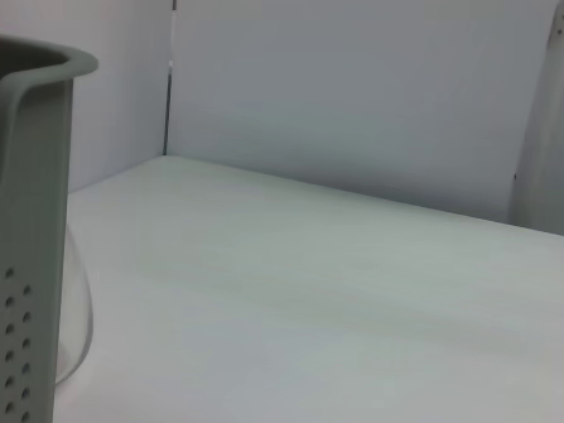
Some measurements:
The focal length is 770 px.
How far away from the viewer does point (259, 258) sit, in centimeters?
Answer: 61.5 centimeters
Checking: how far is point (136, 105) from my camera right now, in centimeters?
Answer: 80.2 centimeters
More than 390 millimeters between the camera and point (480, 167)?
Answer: Yes
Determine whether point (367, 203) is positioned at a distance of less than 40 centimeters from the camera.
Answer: No
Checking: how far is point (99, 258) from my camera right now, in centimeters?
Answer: 57.9 centimeters
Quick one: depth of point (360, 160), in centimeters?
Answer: 83.1 centimeters
